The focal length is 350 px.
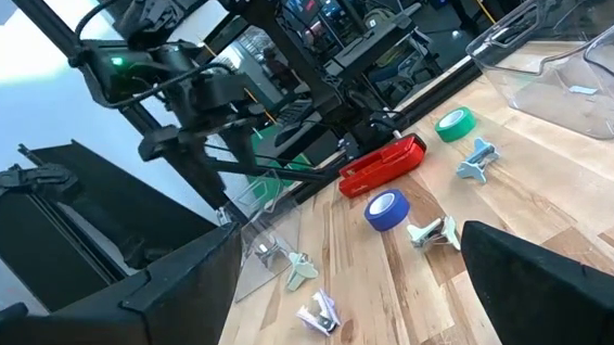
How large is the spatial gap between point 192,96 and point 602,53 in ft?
1.395

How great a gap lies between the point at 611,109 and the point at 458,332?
245 millimetres

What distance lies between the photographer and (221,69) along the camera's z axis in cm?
47.5

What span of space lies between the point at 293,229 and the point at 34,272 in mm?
2857

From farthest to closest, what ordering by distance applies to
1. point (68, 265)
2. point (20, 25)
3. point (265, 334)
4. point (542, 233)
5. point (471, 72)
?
1. point (20, 25)
2. point (68, 265)
3. point (471, 72)
4. point (265, 334)
5. point (542, 233)

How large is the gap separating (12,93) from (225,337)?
3317mm

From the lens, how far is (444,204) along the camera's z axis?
0.435 m

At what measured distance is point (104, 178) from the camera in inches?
114.93

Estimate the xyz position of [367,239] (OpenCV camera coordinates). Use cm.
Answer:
(8.6, 9.4, 49.4)

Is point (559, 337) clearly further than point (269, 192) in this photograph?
No

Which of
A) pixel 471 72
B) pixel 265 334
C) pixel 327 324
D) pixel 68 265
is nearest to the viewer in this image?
pixel 327 324

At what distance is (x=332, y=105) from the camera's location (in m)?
0.711

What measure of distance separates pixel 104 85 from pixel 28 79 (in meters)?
3.330

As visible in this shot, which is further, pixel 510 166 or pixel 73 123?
pixel 73 123

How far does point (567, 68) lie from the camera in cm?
31.3

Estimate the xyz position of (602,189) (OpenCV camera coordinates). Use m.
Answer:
(0.258, 0.015, 0.292)

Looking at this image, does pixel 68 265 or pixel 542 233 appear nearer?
pixel 542 233

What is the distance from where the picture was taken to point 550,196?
0.327 metres

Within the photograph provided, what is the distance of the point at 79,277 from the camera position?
270.6 centimetres

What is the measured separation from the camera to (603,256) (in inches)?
9.75

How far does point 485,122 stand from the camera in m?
0.526

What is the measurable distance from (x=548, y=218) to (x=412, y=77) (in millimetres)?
3331

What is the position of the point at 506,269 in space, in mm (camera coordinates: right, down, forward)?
(49, 24, 83)
